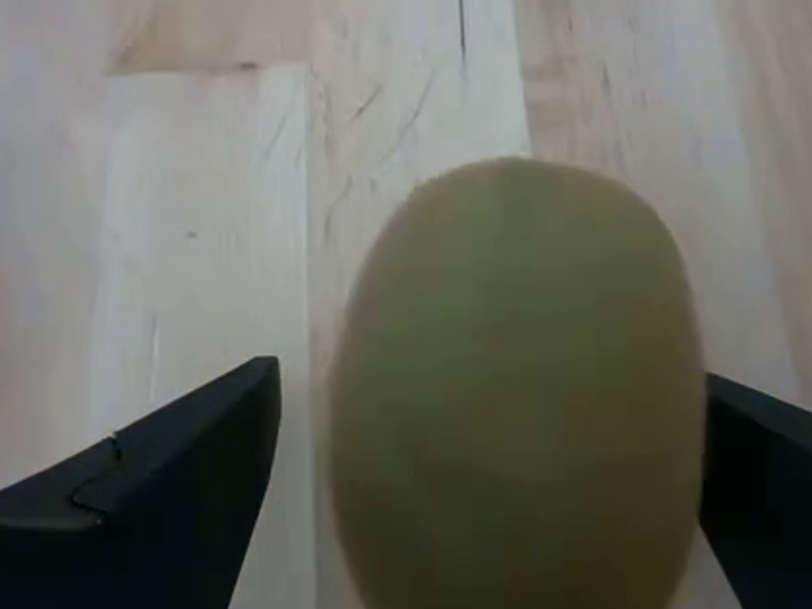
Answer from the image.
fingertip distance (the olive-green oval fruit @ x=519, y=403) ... 0.030 meters
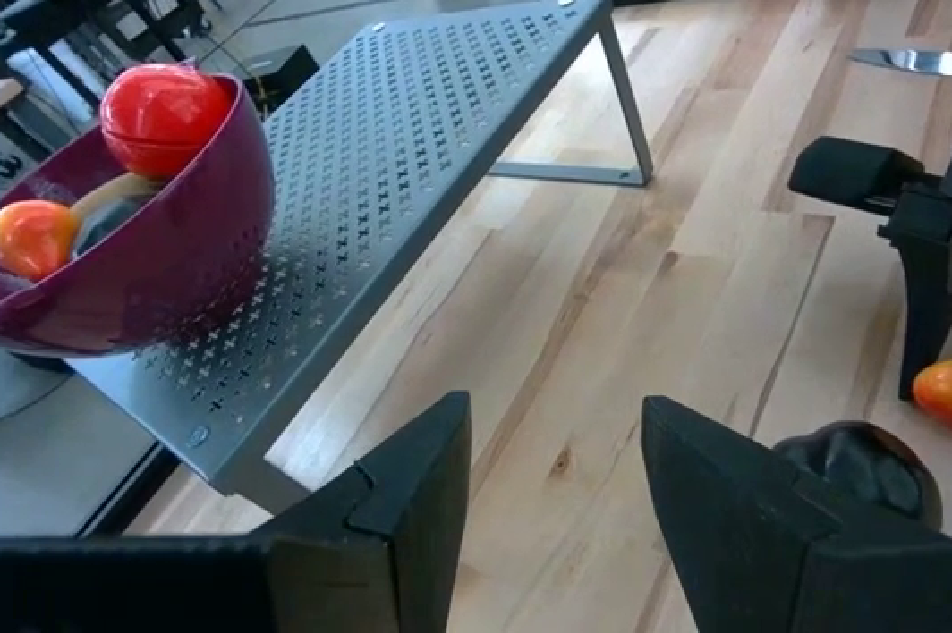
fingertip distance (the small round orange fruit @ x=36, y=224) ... 0.236 meters
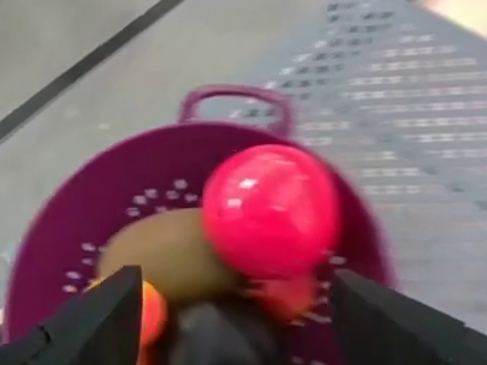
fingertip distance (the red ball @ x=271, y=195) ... 0.067 meters
